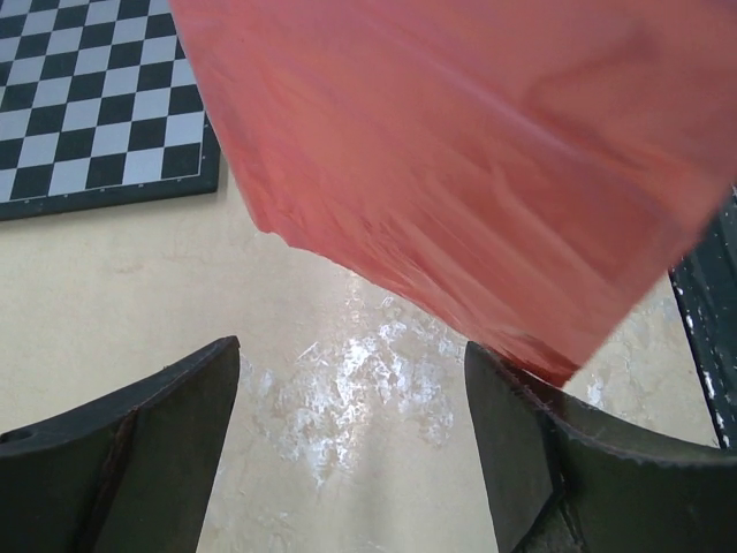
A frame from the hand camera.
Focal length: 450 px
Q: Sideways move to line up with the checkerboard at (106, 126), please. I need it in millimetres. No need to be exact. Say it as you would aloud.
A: left two hundred forty-seven millimetres
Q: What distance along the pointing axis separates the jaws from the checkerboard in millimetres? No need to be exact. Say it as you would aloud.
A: three hundred thirteen millimetres
